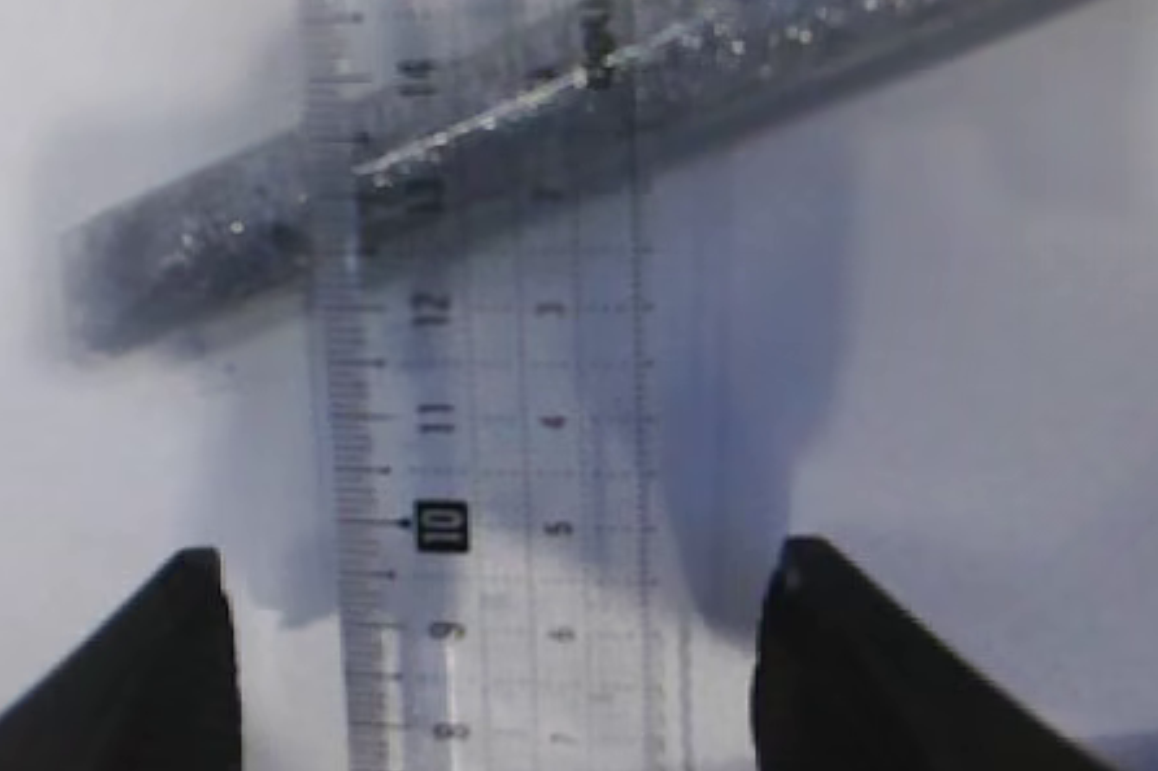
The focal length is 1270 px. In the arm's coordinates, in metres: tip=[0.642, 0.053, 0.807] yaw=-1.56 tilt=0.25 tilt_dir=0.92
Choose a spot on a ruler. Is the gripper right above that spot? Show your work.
Ruler: pixel (484, 414)
Going straight down, the gripper lands at: (489, 579)
Gap right in the picture ≈ 0.000 m
Gap up in the picture ≈ 0.018 m
Picture right, in the arm's axes = (cos(yaw), sin(yaw)) = (cos(-1.56), sin(-1.56)) = (0.011, -1.000)
Picture up, in the arm's axes = (-sin(yaw), cos(yaw)) = (1.000, 0.011)
Move = gap right · picture right + gap up · picture up = 0.000 · (0.011, -1.000) + 0.018 · (1.000, 0.011) = (0.018, 0.000) m
Target = tip + move = (0.642, 0.053) + (0.018, 0.000) = (0.660, 0.053) m
Length of the move = √(0.018² + 0.000²) = 0.018 m
Lined up (within 0.02 m)? 0.018 < 0.02, so yes
